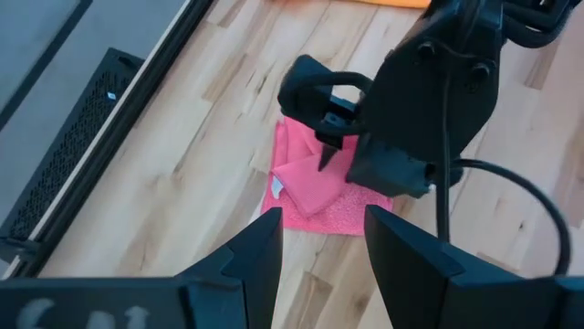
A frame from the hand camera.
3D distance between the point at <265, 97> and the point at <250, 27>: 12.1 centimeters
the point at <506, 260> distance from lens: 33.9 centimeters
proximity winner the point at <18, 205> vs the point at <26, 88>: the point at <18, 205>
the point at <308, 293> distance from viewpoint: 35.6 centimeters
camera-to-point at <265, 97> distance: 42.4 centimeters
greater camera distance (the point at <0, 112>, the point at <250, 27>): the point at <0, 112>
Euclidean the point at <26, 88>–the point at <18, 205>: 115.5 centimeters
